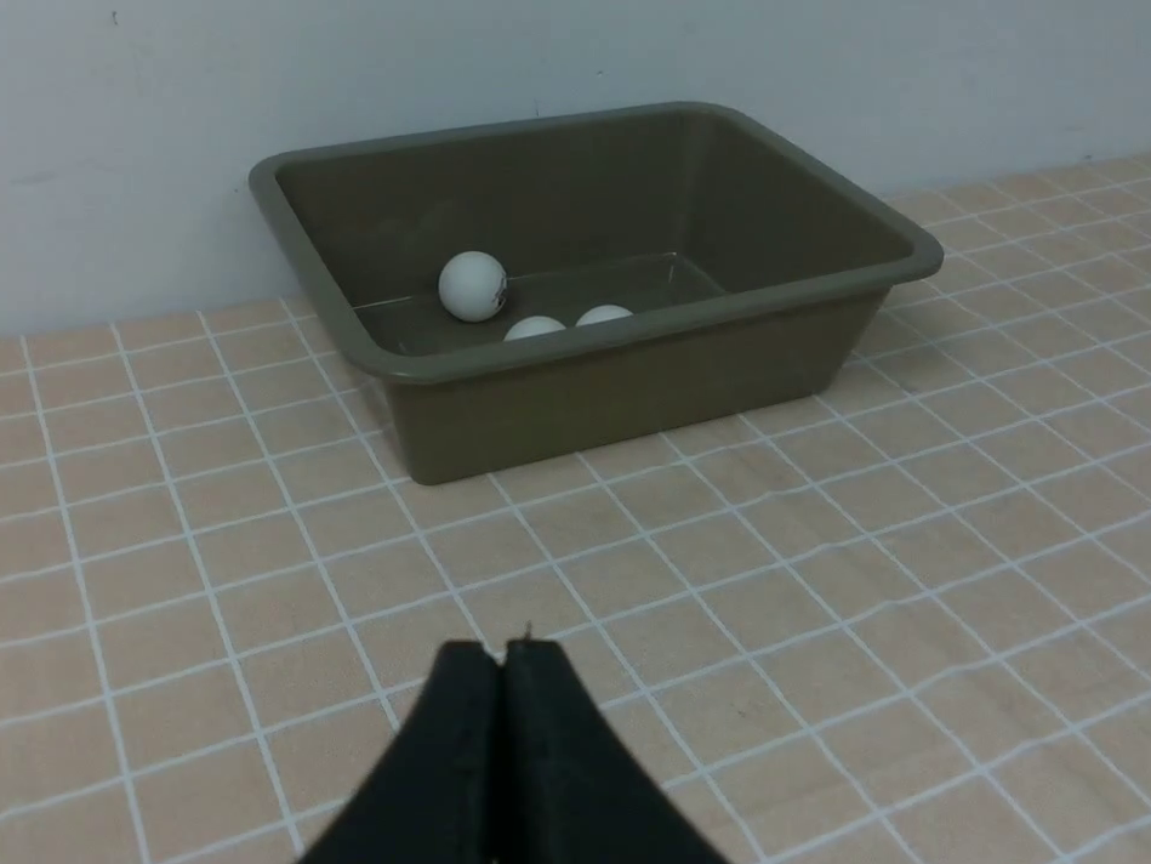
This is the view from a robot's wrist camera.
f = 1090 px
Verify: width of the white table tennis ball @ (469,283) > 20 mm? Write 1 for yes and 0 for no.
1
